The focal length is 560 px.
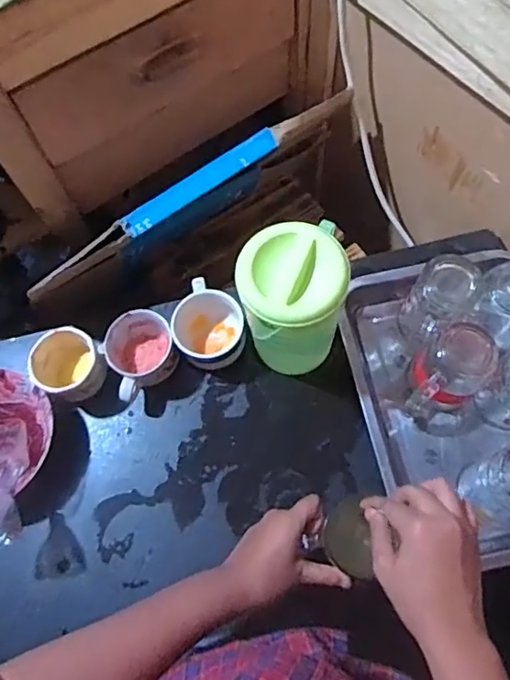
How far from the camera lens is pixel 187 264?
3.125 ft

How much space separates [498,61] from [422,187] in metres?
0.29

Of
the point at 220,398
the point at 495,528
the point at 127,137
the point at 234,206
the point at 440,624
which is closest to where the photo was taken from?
the point at 440,624

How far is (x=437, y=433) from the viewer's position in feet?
2.21

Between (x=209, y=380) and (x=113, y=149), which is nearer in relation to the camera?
(x=209, y=380)

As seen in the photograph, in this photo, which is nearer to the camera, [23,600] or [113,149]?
[23,600]

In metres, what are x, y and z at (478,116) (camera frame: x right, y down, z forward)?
(0.292, -0.293, 0.704)

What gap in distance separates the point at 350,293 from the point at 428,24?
1.093ft

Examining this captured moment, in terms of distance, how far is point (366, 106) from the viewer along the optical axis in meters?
0.83

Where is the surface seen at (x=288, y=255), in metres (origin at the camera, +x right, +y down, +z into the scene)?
(0.033, -0.083, 0.538)

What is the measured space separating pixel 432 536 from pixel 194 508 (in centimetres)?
31.9

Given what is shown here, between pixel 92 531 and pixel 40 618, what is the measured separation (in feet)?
0.33

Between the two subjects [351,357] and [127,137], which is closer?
[351,357]

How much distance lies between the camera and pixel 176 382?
0.72 meters

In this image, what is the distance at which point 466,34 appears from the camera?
581 mm

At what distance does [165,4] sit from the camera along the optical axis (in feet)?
2.18

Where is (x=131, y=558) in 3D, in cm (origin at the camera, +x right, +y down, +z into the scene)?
(-14.0, 24.7, 66.0)

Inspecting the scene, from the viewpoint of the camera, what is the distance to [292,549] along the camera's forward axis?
0.54 meters

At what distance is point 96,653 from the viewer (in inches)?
17.59

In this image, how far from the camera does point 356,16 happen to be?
28.73 inches

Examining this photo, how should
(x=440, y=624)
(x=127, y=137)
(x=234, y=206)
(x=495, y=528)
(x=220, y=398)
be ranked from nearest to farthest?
(x=440, y=624) → (x=495, y=528) → (x=220, y=398) → (x=127, y=137) → (x=234, y=206)

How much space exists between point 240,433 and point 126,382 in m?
0.15

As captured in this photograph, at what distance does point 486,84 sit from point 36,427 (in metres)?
0.66
